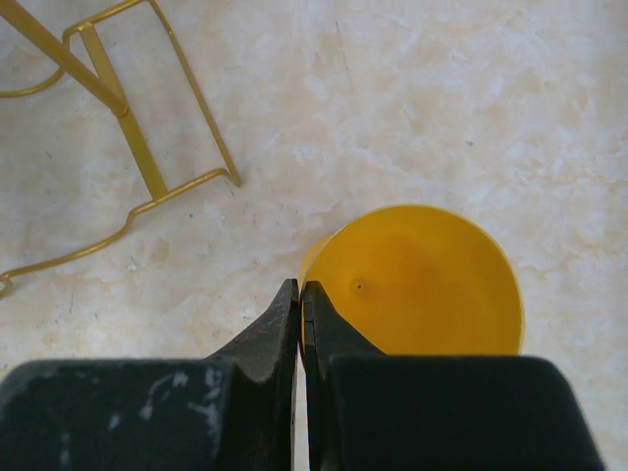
Could you estimate how far the surface at (x=481, y=272) is from the camera? Tell me briefly. 0.156 m or so.
0.4 m: is the surface at (x=52, y=327) farther than that from the camera? True or false? False.
What is the depth value of the surface at (x=444, y=16)? Tell me briefly. Around 0.328 m.
So how far away from us is the surface at (x=551, y=303) in this picture? Tell me briefly. Around 0.303 m.
Checking: how far is the surface at (x=616, y=88) from my camera right now? Tell me briefly. 0.320 m from the camera.
From where this photo was taken, how far away is the surface at (x=260, y=118)? Answer in a sentence. It's about 0.320 m away.
The surface at (x=64, y=329) is how far from the camera? Answer in a sentence. It's 0.304 m away.
